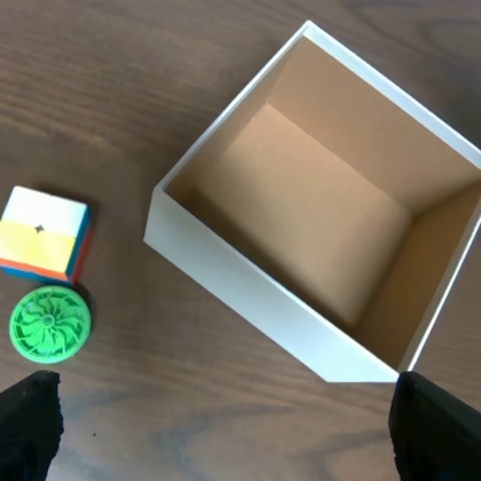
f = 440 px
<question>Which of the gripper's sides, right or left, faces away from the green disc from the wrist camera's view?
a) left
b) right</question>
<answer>b</answer>
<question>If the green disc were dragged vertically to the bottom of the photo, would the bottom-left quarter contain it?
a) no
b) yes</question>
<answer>b</answer>
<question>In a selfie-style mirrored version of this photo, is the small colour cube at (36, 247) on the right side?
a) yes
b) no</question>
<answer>a</answer>
